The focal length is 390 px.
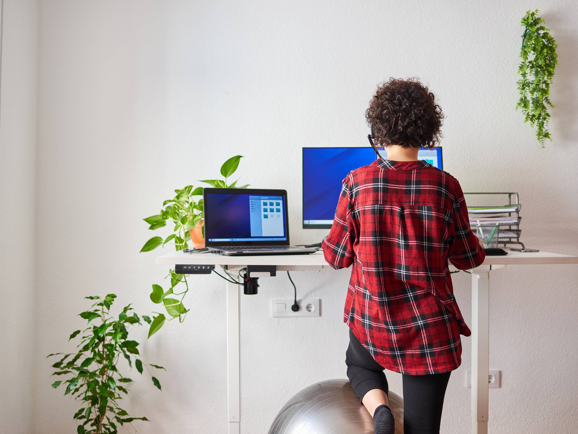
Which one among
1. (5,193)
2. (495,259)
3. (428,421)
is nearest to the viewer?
(428,421)

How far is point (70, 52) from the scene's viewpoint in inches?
77.2

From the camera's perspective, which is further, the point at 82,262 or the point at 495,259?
the point at 82,262

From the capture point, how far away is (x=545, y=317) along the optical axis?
1.90 meters

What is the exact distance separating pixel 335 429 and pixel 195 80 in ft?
5.38

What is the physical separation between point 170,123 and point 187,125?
0.08 meters

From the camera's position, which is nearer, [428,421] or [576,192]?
[428,421]

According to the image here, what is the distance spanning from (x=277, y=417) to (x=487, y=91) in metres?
1.73

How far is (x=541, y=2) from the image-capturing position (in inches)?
75.3

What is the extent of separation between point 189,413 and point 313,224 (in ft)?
3.69

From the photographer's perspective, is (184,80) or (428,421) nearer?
(428,421)

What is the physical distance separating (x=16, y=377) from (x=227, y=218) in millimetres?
1215

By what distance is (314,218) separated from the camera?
1.70 meters

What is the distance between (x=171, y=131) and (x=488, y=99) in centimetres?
156

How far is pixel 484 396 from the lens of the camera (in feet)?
5.16

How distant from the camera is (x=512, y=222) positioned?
61.4 inches

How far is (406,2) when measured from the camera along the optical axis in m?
1.92

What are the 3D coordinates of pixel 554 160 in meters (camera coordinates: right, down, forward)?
(1.29, -0.27, 1.90)

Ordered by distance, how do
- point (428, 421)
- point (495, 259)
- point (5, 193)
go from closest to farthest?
point (428, 421) → point (495, 259) → point (5, 193)

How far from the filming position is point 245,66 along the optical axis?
1.95 m

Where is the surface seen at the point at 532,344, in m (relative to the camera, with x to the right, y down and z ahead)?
(1.18, 0.62, 1.90)

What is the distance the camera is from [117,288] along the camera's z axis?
196 centimetres

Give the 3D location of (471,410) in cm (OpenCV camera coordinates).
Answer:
(82, 87, 176)
